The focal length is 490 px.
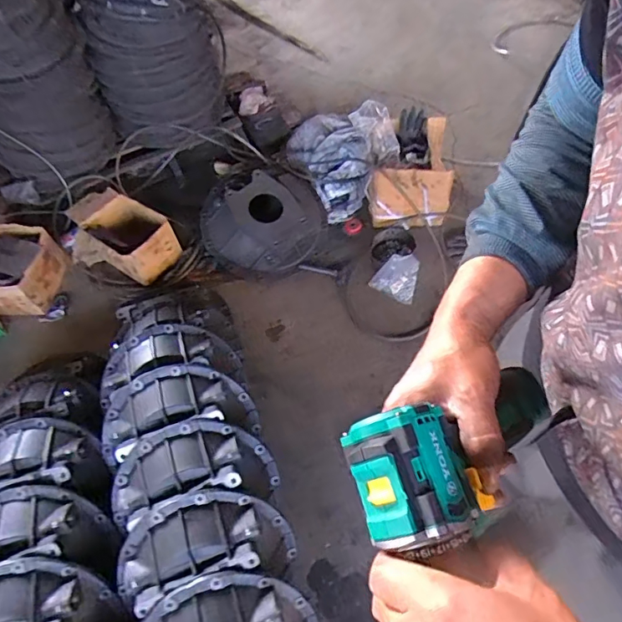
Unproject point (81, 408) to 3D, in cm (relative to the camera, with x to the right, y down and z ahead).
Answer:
(-59.2, 25.2, 129.3)

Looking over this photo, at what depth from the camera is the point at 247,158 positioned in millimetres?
1878

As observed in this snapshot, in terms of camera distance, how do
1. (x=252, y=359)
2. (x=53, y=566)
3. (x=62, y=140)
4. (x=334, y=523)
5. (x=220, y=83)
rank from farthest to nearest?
(x=220, y=83)
(x=62, y=140)
(x=252, y=359)
(x=334, y=523)
(x=53, y=566)

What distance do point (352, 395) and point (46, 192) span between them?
4.328ft

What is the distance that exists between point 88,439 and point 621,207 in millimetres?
1288

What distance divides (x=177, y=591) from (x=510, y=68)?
229.2 cm

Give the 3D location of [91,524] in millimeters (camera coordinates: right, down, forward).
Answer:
(-494, 482, 1122)

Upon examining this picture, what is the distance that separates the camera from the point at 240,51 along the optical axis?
237.6 cm

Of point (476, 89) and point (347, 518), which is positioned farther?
point (476, 89)

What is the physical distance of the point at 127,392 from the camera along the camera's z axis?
1.23 m

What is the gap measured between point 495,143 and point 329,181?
2.393 ft

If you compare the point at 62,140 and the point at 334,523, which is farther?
the point at 62,140

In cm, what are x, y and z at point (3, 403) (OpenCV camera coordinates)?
(-80.6, 24.3, 132.2)

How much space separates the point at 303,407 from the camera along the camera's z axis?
4.753 ft

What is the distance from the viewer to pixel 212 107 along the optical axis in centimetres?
199.9

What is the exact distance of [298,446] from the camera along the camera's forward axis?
138.8cm

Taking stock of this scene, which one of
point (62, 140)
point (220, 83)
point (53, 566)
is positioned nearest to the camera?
point (53, 566)

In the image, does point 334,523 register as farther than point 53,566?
Yes

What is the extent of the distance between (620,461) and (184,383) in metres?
1.06

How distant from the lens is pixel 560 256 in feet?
1.26

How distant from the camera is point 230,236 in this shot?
166.8cm

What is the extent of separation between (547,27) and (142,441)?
2.40 m

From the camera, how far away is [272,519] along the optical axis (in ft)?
3.58
